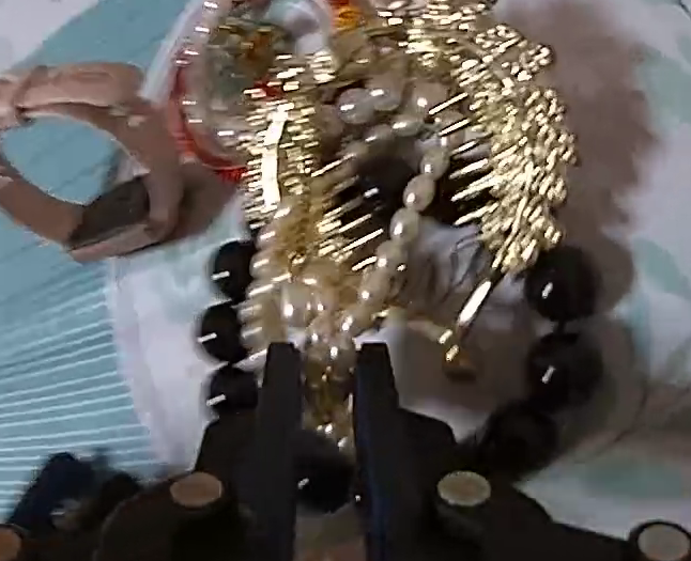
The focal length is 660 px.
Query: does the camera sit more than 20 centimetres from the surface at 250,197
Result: No.
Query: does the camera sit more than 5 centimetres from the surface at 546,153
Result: Yes.
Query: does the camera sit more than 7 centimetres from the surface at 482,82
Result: Yes.
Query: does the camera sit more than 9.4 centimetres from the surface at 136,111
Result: Yes.
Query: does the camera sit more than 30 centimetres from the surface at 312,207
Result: No.
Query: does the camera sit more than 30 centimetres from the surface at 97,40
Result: No.
